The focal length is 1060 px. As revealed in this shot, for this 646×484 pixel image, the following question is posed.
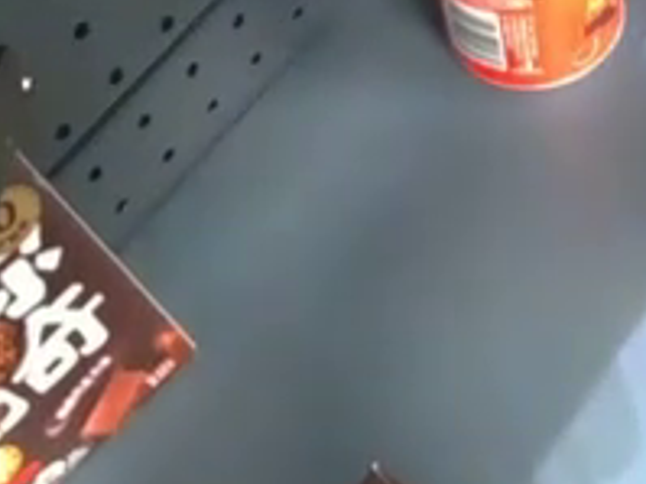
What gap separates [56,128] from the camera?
33.9cm

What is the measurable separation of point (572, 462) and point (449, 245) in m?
0.083

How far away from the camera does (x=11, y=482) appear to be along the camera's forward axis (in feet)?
1.106

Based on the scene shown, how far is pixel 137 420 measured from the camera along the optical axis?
1.192 ft

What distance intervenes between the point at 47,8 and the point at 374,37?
0.142 meters

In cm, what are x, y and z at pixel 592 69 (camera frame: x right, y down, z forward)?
(9.8, -6.3, 38.1)

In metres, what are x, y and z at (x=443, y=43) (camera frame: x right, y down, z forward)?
(0.046, -0.076, 0.400)

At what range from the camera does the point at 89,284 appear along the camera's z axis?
0.306 meters

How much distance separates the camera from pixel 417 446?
1.109 feet

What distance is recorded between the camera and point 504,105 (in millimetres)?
383

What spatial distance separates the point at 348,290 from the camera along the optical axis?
36.6 centimetres

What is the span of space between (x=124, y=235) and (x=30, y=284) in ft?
0.343

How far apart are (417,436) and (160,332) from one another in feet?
0.288

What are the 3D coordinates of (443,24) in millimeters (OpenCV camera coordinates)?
(47, -84, 404)

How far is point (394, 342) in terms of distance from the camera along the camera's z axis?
1.163 ft

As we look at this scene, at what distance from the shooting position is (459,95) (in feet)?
1.275

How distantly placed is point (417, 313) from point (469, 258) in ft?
0.085
